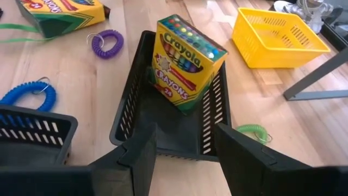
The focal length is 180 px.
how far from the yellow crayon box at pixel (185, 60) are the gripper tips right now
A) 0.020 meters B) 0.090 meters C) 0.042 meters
B) 0.090 meters
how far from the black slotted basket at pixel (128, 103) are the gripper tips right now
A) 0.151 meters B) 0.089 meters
B) 0.089 meters
